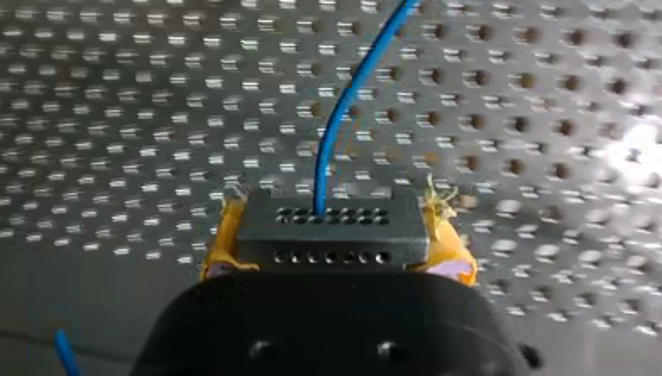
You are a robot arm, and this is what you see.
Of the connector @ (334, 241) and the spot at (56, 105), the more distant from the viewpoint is the spot at (56, 105).
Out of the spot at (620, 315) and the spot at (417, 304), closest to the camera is the spot at (417, 304).
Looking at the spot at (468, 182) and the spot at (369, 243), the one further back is the spot at (468, 182).
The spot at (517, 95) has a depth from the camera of 23.9 centimetres.
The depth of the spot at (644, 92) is 22.8 centimetres.
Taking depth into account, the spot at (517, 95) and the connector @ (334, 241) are 16.6 centimetres apart.
